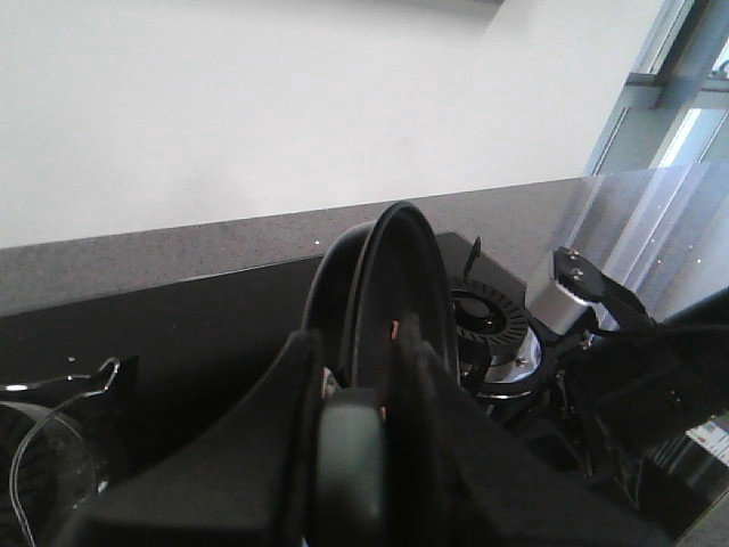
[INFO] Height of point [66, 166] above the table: 9 centimeters.
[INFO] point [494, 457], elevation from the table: 28 centimeters.
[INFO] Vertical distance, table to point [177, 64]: 19 centimeters.
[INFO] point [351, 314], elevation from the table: 24 centimeters.
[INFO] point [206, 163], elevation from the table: 8 centimeters.
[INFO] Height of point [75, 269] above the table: 0 centimeters.
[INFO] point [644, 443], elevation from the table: 14 centimeters.
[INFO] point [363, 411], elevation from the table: 26 centimeters.
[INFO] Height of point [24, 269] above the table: 0 centimeters.
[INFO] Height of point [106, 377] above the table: 5 centimeters.
